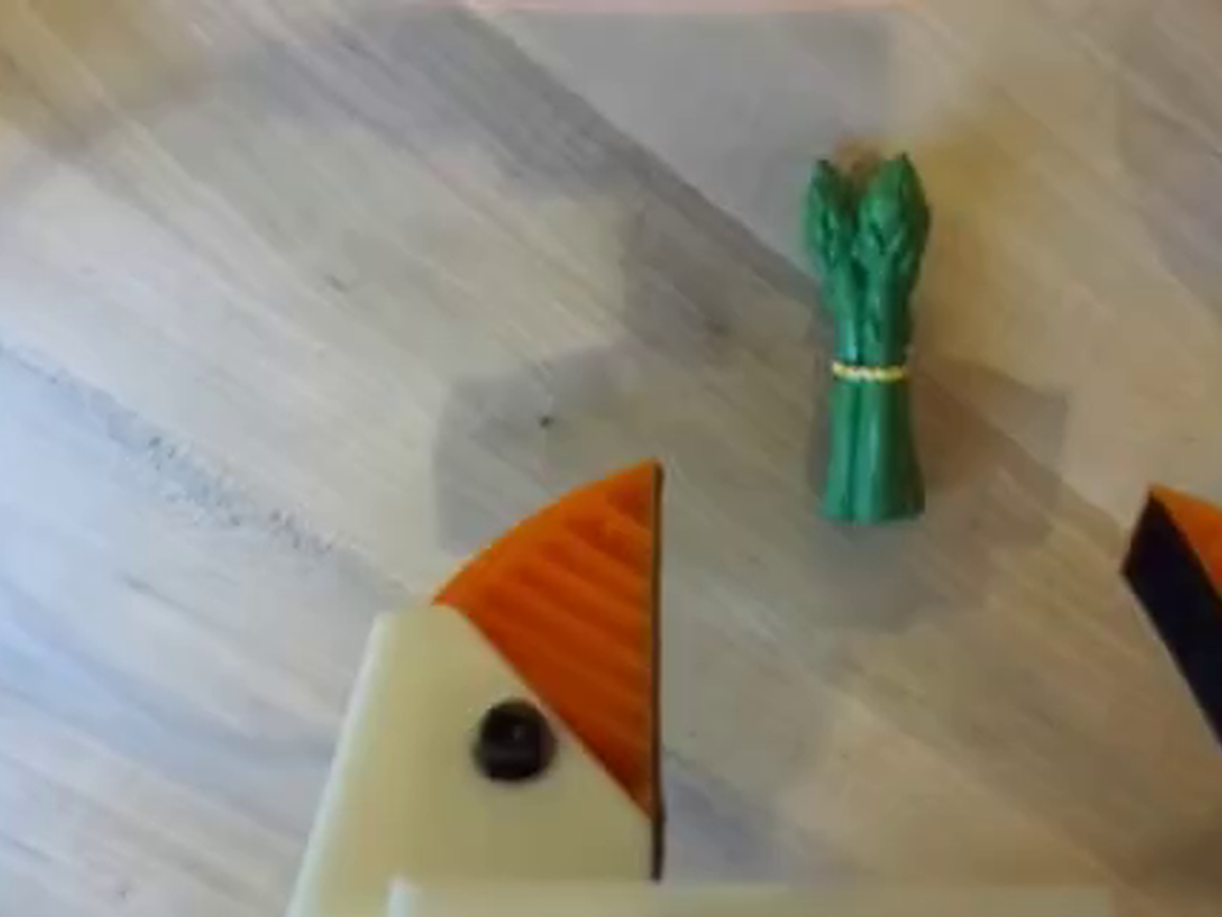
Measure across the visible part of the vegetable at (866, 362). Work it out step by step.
Physical size ~ 10.2 cm
Opposite edges: (866, 164), (866, 524)
Size in pixels = 524 - 164 = 360 px
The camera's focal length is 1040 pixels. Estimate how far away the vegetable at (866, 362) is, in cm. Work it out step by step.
Distance from the camera = focal length * physical size / size in pixels = 1040 * 10.2 / 360 = 29.5 cm
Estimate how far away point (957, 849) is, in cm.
33.7
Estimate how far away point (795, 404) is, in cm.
30.6
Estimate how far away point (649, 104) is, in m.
0.289
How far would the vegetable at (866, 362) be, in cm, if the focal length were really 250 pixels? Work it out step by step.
Distance from the camera = focal length * physical size / size in pixels = 250 * 10.2 / 360 = 7.1 cm
